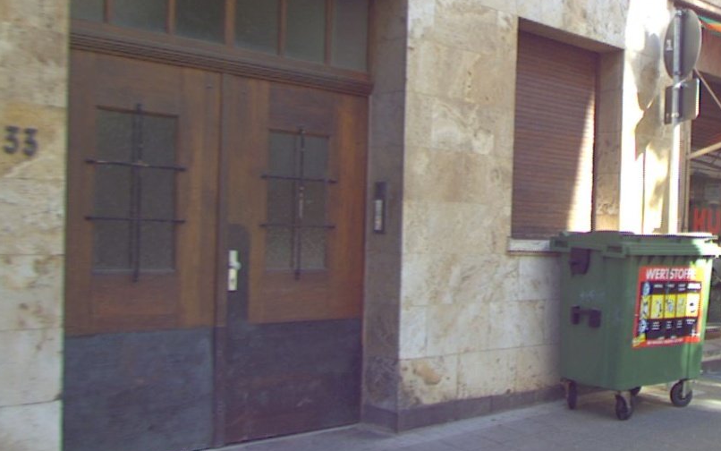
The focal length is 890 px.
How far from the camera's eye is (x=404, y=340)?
593 cm

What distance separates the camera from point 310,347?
19.4ft

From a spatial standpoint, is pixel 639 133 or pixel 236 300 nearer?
pixel 236 300

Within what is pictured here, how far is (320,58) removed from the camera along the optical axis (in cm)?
683

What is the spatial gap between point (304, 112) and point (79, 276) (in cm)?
175

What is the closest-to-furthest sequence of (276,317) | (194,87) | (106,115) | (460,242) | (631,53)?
(106,115) < (194,87) < (276,317) < (460,242) < (631,53)

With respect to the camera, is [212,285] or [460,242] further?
[460,242]

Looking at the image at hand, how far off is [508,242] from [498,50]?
53.2 inches

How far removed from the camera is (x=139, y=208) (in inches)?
202

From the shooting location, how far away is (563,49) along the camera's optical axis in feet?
24.1

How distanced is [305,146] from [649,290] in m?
2.84

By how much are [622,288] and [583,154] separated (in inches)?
67.7

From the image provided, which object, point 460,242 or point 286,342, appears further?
point 460,242

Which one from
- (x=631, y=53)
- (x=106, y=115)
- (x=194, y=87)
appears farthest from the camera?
(x=631, y=53)

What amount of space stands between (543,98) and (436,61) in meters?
1.53

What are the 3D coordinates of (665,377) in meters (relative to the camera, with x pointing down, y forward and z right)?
(1.11, 6.51, 2.31)

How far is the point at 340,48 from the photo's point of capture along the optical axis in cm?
667

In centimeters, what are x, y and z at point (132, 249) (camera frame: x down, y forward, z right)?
(13, 515, -125)

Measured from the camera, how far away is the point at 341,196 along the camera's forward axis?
239 inches

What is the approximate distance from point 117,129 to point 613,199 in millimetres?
4285

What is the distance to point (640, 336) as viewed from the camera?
6.25 m

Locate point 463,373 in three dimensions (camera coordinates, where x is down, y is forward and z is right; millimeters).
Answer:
(1007, 6235, 733)

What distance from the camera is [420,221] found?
5.97m
